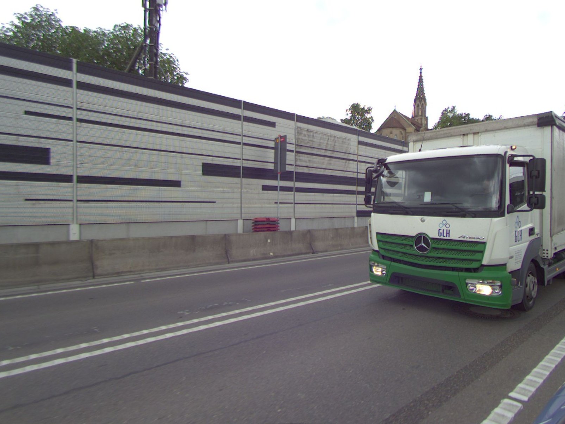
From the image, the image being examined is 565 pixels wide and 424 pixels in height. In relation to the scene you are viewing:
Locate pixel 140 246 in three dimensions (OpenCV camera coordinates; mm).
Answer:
(-3517, 816, 8873)

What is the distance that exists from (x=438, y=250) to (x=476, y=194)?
978 millimetres

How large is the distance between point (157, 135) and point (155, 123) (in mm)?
336

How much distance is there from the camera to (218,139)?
11.6 meters

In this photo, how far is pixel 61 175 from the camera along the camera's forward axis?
8.90 m

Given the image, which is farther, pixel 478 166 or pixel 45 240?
pixel 45 240

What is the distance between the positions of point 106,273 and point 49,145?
340cm

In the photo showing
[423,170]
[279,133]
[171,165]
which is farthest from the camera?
[279,133]

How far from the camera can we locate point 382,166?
5.95 meters

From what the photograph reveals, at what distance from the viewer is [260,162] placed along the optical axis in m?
12.8

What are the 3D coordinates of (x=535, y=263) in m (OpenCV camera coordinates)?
(4.35, 0.86, 5.90)

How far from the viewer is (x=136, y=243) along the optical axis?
880 centimetres

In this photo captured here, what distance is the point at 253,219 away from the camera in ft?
41.6

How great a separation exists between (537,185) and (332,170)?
10.2 meters

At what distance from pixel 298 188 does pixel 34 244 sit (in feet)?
29.1

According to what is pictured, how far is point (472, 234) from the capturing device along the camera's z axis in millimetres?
4849

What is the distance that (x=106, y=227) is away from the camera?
31.6ft

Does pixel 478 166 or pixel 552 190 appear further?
pixel 478 166

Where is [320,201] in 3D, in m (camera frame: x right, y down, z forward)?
(1.61, -0.43, 14.80)

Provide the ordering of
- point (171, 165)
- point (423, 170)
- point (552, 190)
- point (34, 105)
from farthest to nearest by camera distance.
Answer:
point (171, 165)
point (34, 105)
point (423, 170)
point (552, 190)

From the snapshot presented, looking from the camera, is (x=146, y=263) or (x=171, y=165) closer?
(x=146, y=263)

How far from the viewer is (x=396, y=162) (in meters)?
6.12

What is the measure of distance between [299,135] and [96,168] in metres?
7.42
